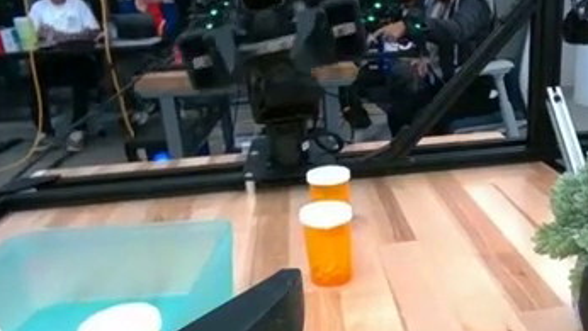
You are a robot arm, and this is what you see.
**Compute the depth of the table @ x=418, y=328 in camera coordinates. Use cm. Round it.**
41 centimeters from the camera.

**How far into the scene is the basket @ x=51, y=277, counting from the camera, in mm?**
The camera is 498 millimeters from the basket @ x=51, y=277.

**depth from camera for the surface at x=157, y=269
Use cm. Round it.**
About 49 centimeters from the camera.

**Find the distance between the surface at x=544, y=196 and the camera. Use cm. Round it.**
Around 63 centimeters.

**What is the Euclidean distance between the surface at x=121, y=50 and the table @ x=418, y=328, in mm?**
The distance is about 3721 millimeters.

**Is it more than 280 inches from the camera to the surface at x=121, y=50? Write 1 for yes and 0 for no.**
0

